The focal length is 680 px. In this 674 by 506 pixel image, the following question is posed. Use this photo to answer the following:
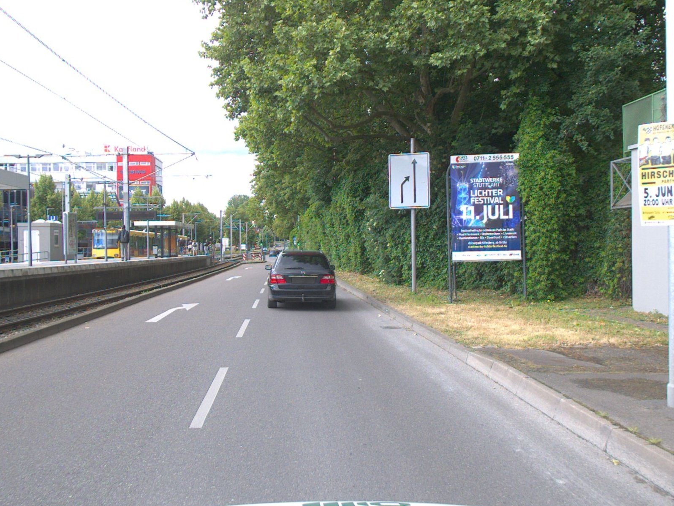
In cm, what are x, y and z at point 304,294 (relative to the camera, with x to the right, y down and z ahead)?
(-79, 95, 1647)

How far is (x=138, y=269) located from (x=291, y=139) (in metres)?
11.2

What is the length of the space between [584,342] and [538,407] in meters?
3.61

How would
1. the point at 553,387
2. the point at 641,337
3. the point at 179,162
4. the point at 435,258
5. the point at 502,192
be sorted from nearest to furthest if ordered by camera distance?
the point at 553,387
the point at 641,337
the point at 502,192
the point at 435,258
the point at 179,162

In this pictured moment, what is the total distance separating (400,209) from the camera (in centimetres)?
2382

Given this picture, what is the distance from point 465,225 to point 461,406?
456 inches

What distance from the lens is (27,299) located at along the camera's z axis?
21.8 meters

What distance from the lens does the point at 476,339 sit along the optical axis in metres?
10.4

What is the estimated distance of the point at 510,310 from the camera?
49.6 feet

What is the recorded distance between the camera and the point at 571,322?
1218 centimetres

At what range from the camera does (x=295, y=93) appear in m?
19.9

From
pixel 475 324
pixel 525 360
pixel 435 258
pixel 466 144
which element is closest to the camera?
pixel 525 360

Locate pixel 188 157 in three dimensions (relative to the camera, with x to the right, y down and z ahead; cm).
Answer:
(-922, -567, 4214)

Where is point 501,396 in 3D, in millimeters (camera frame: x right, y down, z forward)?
(1730, 1435, 7226)

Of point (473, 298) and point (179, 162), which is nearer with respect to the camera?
point (473, 298)

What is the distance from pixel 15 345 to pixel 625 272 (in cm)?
1358

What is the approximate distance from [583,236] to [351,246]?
60.1 feet

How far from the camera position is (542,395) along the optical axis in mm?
6874

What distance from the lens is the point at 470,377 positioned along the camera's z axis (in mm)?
8284

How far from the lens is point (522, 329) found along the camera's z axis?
11353 millimetres

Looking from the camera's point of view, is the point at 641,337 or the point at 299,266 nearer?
the point at 641,337

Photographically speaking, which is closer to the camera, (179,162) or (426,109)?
(426,109)

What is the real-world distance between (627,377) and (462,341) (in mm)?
3247
